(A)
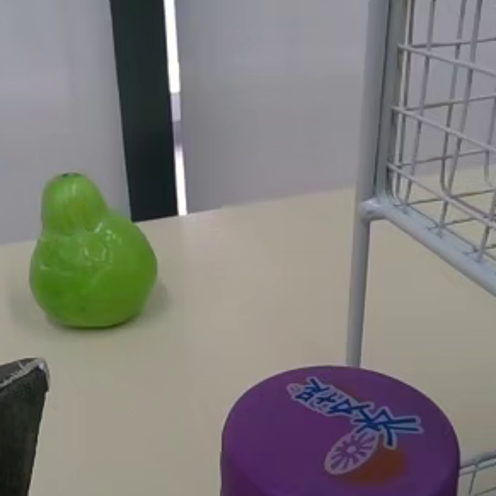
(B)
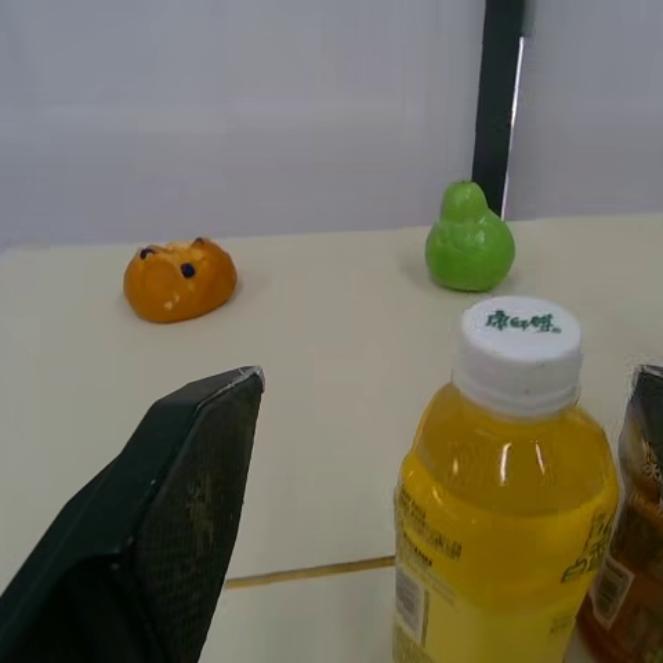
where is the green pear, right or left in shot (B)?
Right
